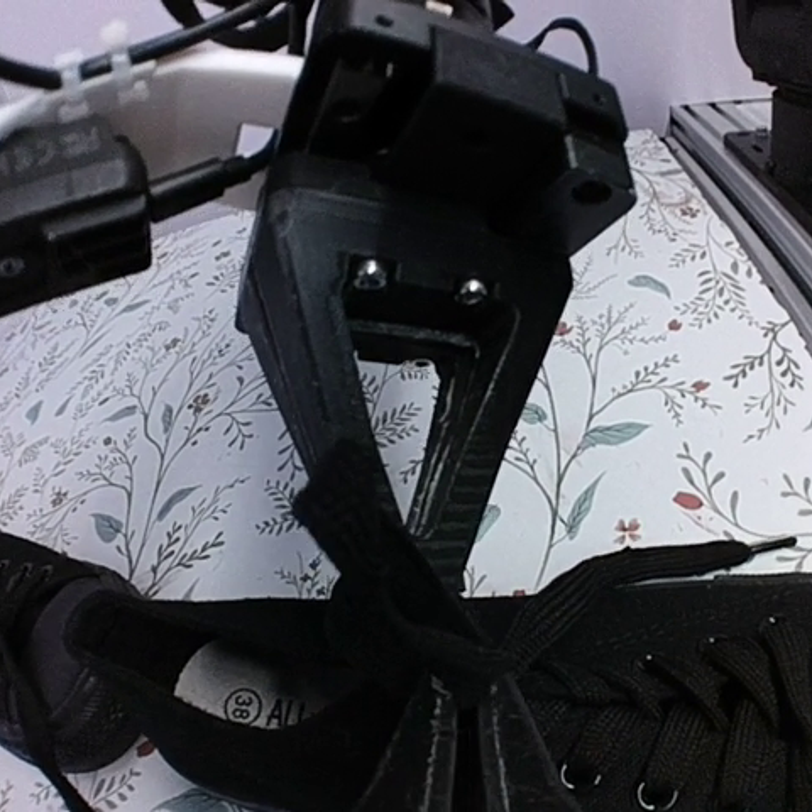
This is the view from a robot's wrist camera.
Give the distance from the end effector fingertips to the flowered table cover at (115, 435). 30.3 cm
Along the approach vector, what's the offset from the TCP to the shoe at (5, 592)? 5.6 cm
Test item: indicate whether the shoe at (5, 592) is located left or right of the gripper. left
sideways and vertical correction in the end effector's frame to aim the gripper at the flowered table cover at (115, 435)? 21.4 cm left and 6.5 cm down
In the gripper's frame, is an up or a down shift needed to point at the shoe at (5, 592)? down
